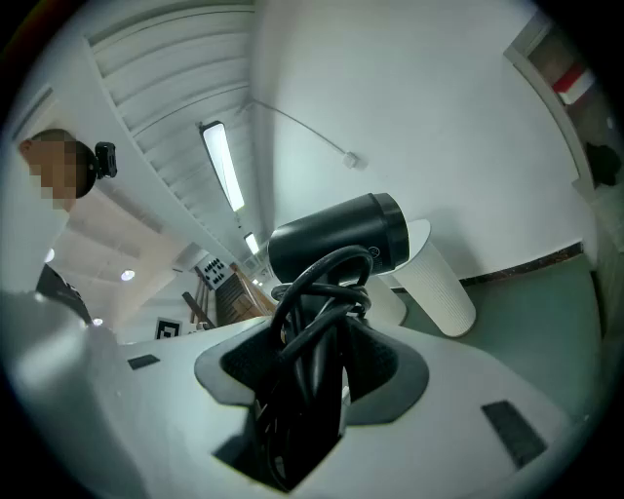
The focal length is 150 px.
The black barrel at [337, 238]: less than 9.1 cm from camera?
No.

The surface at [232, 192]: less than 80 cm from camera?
No.

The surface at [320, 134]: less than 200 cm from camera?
Yes.

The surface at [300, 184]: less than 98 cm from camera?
No.

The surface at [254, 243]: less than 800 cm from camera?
Yes.

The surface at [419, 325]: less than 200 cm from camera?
Yes.

